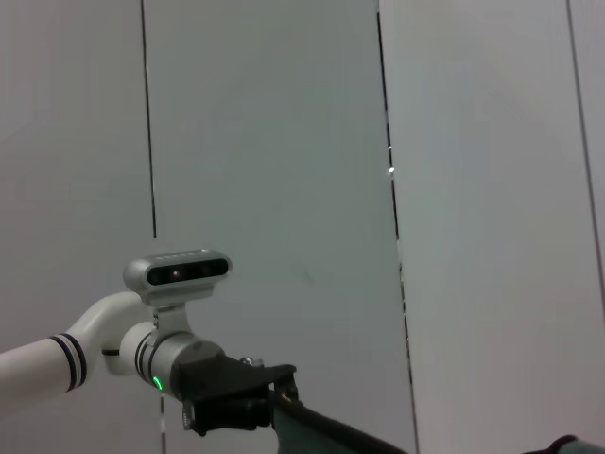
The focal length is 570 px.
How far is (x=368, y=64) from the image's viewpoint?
1.001m

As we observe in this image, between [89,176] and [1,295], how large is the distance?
206mm

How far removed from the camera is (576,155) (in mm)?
697

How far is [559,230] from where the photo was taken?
724mm

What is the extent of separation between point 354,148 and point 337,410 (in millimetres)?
435

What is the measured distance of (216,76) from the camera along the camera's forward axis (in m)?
0.926

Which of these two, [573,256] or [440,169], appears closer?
[573,256]

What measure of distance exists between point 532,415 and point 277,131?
0.565m

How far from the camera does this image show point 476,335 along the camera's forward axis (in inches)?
33.59

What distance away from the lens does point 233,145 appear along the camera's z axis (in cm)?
92.1

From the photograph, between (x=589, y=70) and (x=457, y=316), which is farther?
(x=457, y=316)

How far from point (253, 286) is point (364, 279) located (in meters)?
0.188

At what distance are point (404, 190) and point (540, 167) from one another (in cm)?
27.1

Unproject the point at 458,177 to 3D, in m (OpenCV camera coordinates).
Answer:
(0.226, -0.077, 0.864)

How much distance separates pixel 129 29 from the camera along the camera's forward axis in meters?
0.894

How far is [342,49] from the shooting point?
99.0cm

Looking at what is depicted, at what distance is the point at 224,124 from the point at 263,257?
223mm

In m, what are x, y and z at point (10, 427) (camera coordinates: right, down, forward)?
(-0.410, 0.275, 0.794)

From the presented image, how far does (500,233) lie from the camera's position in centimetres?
80.3

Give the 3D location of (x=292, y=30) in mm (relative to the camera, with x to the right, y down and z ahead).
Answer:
(-27, -333, 969)
